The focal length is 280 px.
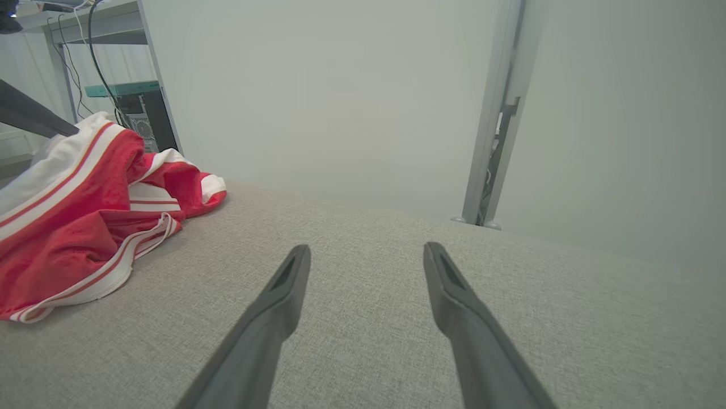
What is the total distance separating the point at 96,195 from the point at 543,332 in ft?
1.21

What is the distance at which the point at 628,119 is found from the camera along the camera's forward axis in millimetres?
441

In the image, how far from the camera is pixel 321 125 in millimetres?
698

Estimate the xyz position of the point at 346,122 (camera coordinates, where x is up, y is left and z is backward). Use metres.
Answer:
(0.191, 0.031, -0.665)

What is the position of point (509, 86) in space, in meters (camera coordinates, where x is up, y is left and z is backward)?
(0.211, -0.271, -0.503)

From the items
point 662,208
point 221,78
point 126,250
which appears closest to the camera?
point 126,250

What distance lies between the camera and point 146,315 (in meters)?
0.21

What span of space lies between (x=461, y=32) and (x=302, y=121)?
41.0cm

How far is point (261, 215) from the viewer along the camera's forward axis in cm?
36.0

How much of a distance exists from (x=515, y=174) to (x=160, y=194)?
0.59 m

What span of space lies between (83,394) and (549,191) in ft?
2.20

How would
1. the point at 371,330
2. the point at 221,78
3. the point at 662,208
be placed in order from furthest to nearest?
the point at 221,78, the point at 662,208, the point at 371,330

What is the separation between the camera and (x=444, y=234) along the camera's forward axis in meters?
0.33

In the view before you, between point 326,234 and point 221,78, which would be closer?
point 326,234

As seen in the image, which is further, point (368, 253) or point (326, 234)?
point (326, 234)

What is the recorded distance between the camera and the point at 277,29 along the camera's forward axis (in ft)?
2.11

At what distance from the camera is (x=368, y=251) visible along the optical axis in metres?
0.28

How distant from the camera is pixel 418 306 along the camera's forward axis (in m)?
0.22

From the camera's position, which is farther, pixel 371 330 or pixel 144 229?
pixel 144 229

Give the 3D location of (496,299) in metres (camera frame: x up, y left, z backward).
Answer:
(-0.077, -0.110, -0.225)

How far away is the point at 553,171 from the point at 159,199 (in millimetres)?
623

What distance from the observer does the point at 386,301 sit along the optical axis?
0.22 m

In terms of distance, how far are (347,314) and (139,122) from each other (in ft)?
4.50
